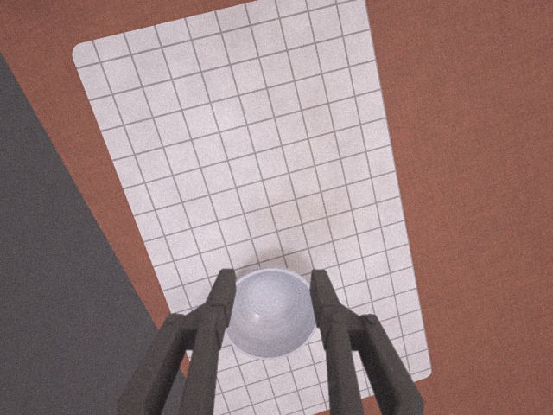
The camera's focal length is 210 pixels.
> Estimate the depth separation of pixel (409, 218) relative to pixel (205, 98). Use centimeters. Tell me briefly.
By about 4.1 cm.
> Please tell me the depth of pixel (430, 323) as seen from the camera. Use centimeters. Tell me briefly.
Maybe 31.1 cm.
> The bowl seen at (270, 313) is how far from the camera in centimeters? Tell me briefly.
Depth: 28.4 cm.
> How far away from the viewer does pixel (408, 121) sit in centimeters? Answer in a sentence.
The depth is 26.8 cm.
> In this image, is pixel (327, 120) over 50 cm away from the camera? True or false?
False.
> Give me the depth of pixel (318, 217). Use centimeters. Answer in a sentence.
I'd say 27.5 cm.
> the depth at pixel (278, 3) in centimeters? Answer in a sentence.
I'd say 23.8 cm.
